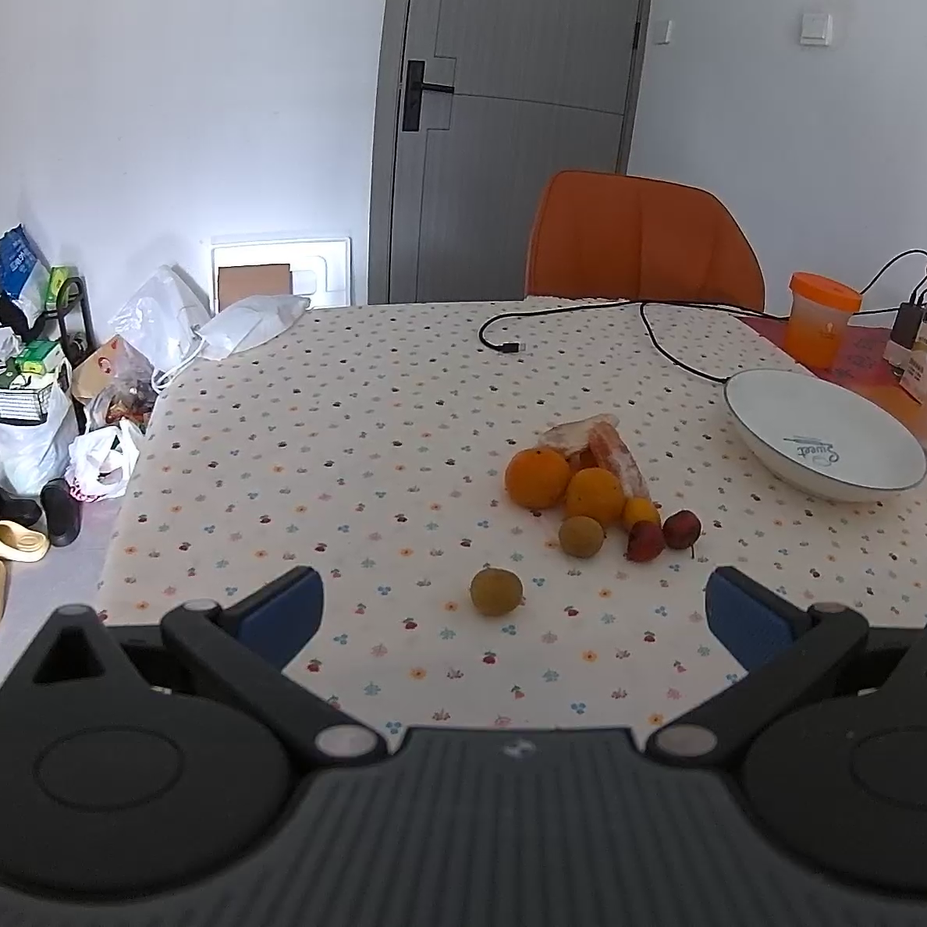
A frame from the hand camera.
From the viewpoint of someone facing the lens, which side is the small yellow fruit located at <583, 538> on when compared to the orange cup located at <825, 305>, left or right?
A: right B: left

A

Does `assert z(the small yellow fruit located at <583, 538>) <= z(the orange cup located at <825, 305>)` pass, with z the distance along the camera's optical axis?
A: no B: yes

B

